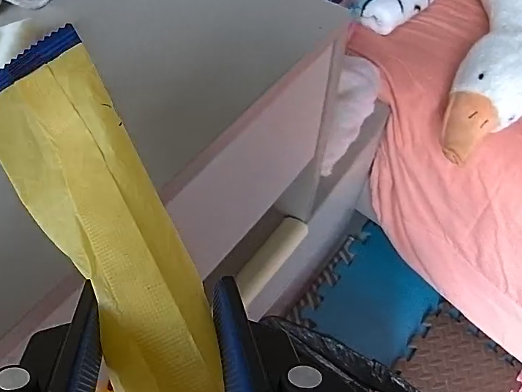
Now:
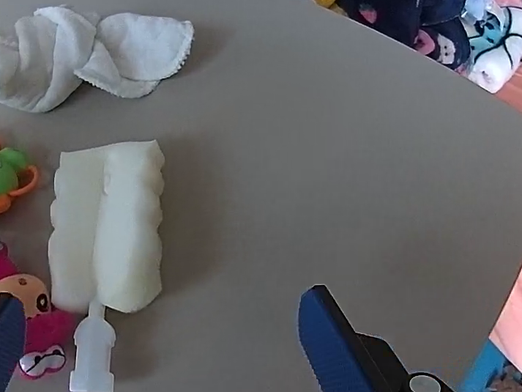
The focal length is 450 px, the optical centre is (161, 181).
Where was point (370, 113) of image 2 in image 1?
[182, 1]
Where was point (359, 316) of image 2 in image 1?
[145, 100]
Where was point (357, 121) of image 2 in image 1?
[171, 6]
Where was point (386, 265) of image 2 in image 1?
[169, 74]
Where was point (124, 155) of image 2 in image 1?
[11, 27]
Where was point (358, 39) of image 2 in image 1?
out of view
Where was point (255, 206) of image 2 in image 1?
[91, 53]
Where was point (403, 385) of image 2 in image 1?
on the gripper
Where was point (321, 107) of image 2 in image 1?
[148, 1]
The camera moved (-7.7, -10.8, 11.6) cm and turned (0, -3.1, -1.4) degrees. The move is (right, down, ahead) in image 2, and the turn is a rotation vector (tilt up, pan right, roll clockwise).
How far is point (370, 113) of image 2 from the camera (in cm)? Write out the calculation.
In image 1: (182, 1)
Lens distortion: too large to triangulate
Depth ≈ 22.8 cm
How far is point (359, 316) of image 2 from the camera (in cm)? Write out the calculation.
In image 1: (145, 100)
Lens distortion: too large to triangulate
Depth ≈ 16.9 cm
